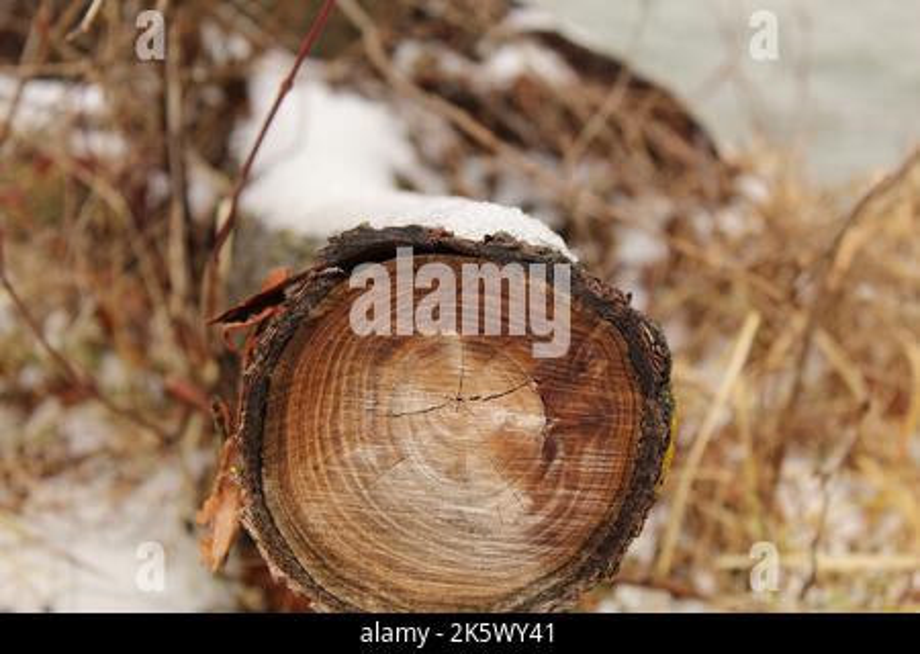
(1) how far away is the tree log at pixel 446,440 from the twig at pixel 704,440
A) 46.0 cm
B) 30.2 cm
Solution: B
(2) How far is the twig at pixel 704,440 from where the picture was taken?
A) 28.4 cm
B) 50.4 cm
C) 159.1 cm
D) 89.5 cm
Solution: D
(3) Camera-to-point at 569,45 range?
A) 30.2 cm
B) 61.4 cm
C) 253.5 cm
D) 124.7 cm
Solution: D
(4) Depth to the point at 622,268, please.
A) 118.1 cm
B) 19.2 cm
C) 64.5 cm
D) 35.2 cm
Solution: A
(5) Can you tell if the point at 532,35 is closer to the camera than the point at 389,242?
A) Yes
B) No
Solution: B
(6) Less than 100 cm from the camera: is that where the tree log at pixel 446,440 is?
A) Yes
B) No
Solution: A
